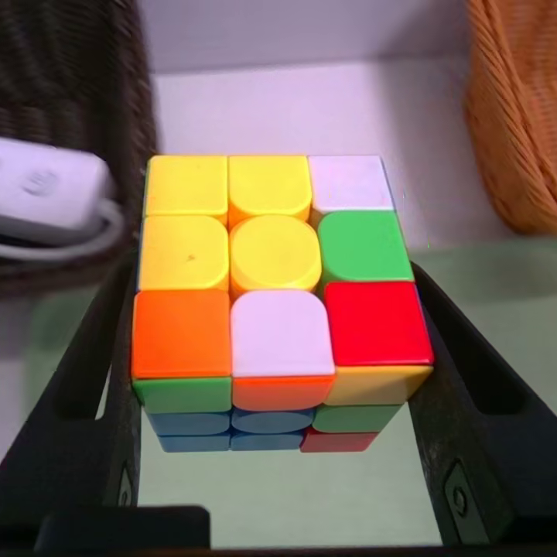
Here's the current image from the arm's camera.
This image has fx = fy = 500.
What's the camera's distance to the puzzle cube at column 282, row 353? 9.7 centimeters
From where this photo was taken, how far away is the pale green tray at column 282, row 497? 29.3 centimeters
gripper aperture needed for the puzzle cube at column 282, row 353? 5.9 centimeters
